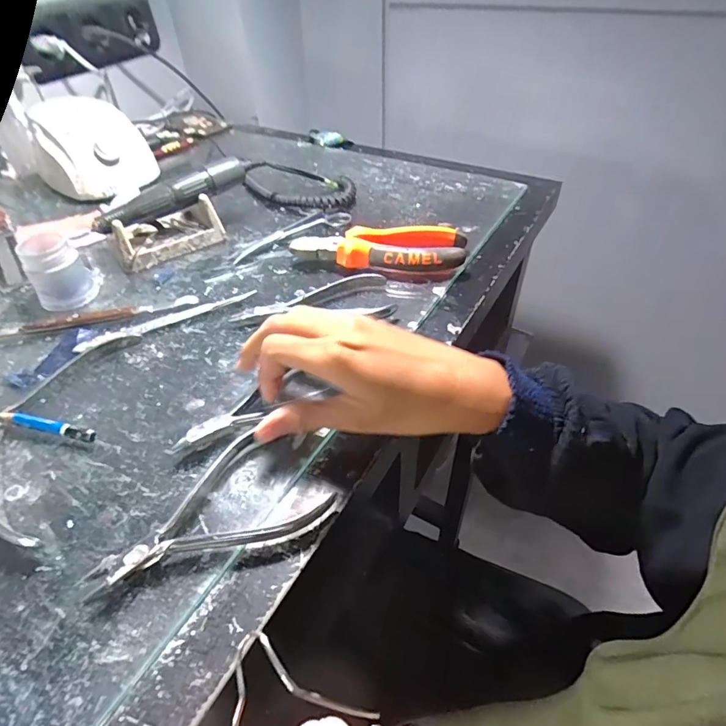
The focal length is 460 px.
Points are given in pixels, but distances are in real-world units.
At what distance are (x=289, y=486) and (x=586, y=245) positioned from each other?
28.85 inches

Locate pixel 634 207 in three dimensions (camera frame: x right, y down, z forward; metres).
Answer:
(0.424, -0.243, 0.724)

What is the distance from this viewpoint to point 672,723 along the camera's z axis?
0.560ft

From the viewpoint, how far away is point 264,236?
465 mm

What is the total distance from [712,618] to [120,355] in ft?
1.286

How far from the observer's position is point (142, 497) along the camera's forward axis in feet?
0.845

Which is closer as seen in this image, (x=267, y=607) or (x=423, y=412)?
(x=267, y=607)

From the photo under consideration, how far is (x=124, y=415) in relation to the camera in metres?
0.300

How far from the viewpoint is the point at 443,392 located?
0.809 feet

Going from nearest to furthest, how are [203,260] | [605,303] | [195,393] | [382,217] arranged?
[195,393]
[203,260]
[382,217]
[605,303]

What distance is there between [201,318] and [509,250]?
0.285 metres

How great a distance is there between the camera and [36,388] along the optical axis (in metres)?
0.317

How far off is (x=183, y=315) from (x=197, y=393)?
87mm

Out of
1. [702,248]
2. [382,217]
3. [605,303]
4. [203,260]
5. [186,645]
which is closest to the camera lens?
[186,645]

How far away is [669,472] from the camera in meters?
0.311

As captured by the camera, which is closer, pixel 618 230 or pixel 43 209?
pixel 43 209

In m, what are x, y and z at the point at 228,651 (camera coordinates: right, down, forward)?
(-0.059, 0.127, 0.203)

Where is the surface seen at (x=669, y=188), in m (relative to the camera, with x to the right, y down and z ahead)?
(0.453, -0.258, 0.685)

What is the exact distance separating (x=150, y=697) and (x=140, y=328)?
0.249 meters

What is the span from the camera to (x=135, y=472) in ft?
0.882

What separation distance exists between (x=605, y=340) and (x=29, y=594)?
0.892 m

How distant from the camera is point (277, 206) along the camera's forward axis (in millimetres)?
508

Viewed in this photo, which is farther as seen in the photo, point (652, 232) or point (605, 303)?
point (605, 303)
